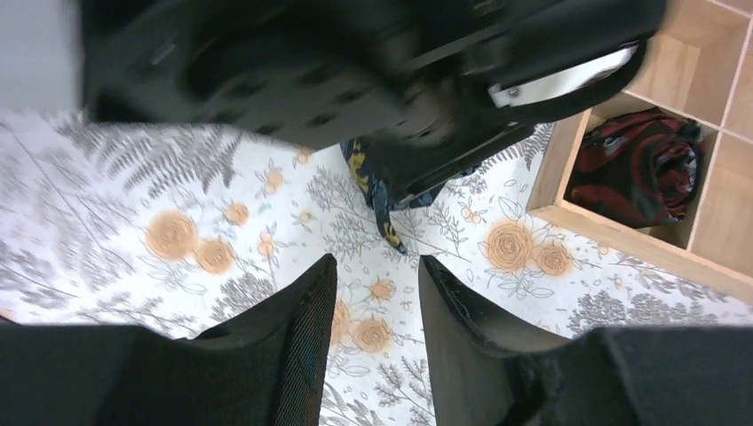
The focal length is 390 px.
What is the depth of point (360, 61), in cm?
7.9
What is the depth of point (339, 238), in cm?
32.9
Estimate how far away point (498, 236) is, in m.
0.339
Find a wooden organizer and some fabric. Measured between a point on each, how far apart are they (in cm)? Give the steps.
Wooden organizer: pixel (693, 80), depth ≈ 36.2 cm
Fabric: pixel (636, 170), depth ≈ 27.8 cm
Difference across the image ≈ 14.9 cm
Depth difference = 36.2 − 27.8 = 8.4 cm
Distance = √(difference across the image² + depth difference²) = √(14.9² + 8.4²) = 17.1 cm
